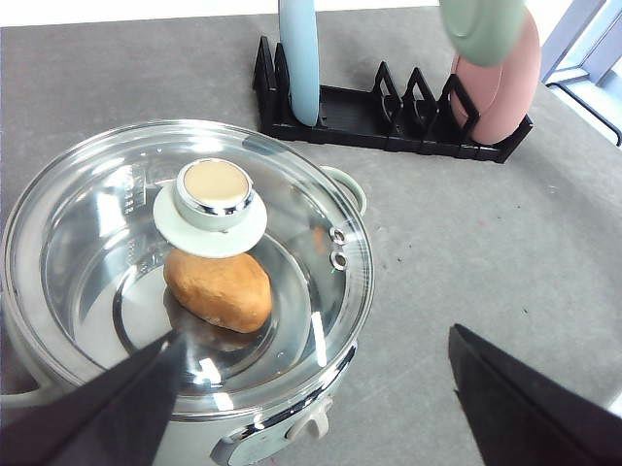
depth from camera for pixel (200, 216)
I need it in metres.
Somewhere near 0.263 metres.
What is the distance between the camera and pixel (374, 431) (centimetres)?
40.3 centimetres from the camera.
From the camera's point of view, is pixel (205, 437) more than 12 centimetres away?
Yep
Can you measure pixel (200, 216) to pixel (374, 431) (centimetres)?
They're about 26.6 centimetres apart.
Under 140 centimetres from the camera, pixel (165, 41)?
Yep
